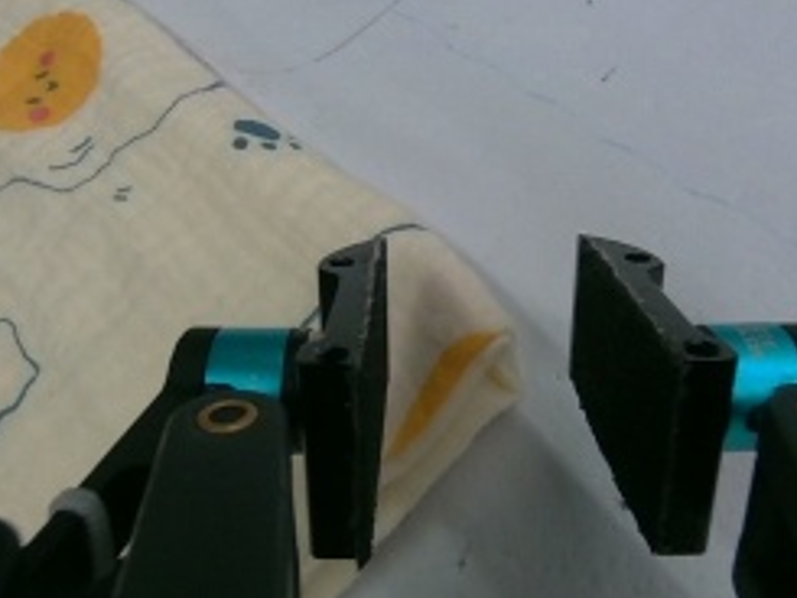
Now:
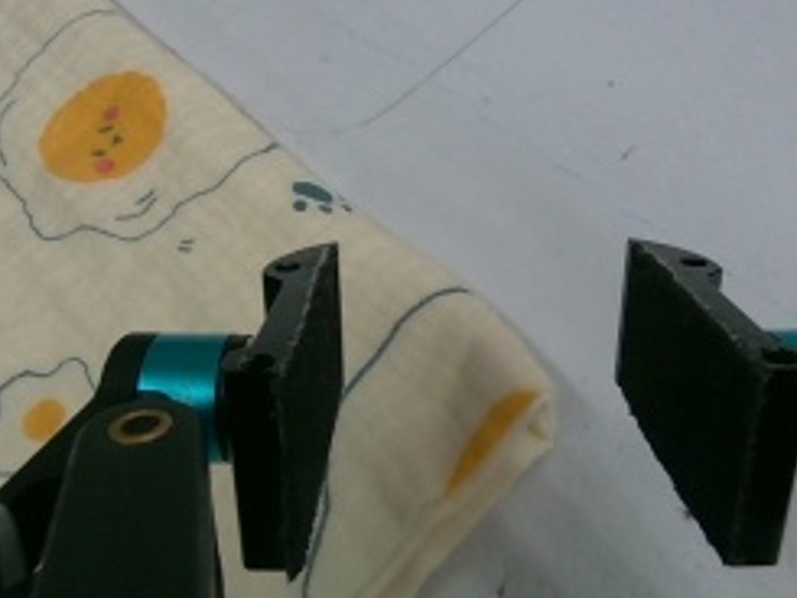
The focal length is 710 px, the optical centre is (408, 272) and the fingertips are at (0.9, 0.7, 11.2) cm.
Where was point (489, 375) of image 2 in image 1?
[442, 317]
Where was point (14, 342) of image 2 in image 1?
out of view
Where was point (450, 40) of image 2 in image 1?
out of view
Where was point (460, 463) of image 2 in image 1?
[410, 417]
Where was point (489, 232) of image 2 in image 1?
[450, 164]
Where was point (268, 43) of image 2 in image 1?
out of view
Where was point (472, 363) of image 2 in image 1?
[423, 305]
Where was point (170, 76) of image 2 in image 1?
[108, 14]
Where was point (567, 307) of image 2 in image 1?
[535, 241]
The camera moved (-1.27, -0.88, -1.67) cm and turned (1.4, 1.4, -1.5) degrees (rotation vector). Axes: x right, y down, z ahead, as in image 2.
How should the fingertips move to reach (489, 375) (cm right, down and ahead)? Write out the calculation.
Same point in image 1: (442, 317)
Lens distortion: small
With the camera's turn undone = (442, 317) rotated by (-1.4, -1.4, 1.5) degrees = (423, 335)
Disparity in x = 423 - 489 = -66 px
Pixels from centre = 423 - 408 = 15 px
Depth = (focal length * move right - pixels from centre * move ahead) / disparity = (710 * (-1.27) - 15 * (-1.67)) / (-66) = (-901.7 - (-25.05)) / (-66) = -876.65 / (-66) = 13.3 cm
Right of the camera = (x - centre x) * depth / focal length = (489 - 408) * 13.3 / 710 = 1.5 cm
Down from the camera = (y - centre y) * depth / focal length = (375 - 272) * 13.3 / 710 = 1.9 cm
From the fingertips = (right, down, depth) - fingertips = (1.5, 1.9, 13.3) - (0.9, 0.7, 11.2) = (0.6, 1.2, 2.1) cm
Would closing now pinch that exact spot? no
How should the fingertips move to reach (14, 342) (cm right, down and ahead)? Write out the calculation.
Same point in image 1: out of view, so can't triangulate
Depth by eye ≈ 17.0 cm
Right of the camera = (x - centre x) * depth / focal length = (14 - 408) * 17.0 / 710 = -9.4 cm
Down from the camera = (y - centre y) * depth / focal length = (342 - 272) * 17.0 / 710 = 1.7 cm
From the fingertips = (right, down, depth) - fingertips = (-9.4, 1.7, 17.0) - (0.9, 0.7, 11.2) = (-10.3, 1.0, 5.8) cm
Would closing now pinch that exact spot? no
